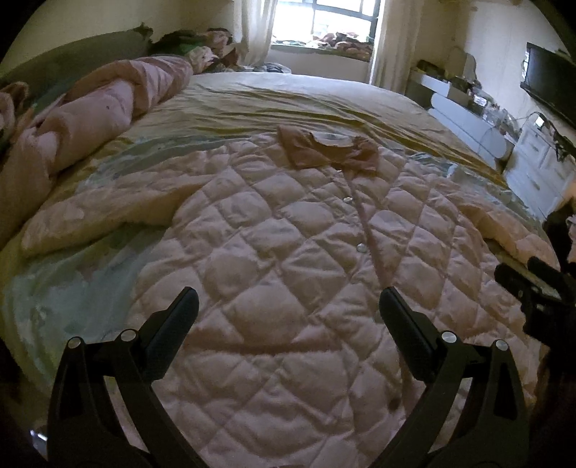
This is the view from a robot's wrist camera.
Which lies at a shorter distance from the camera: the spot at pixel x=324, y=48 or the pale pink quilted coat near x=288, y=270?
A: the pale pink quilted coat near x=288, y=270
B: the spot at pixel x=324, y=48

A: the pale pink quilted coat near x=288, y=270

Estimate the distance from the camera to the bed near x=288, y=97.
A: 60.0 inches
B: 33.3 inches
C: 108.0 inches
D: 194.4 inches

B: 33.3 inches

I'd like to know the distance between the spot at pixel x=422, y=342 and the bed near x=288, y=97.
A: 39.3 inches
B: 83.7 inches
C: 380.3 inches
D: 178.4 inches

A: 39.3 inches

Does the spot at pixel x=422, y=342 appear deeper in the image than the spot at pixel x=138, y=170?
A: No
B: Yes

A: No

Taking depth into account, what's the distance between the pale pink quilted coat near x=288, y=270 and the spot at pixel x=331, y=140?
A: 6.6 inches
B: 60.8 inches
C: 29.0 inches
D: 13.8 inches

D: 13.8 inches

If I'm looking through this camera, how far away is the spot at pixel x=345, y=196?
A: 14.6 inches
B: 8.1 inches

A: 14.6 inches

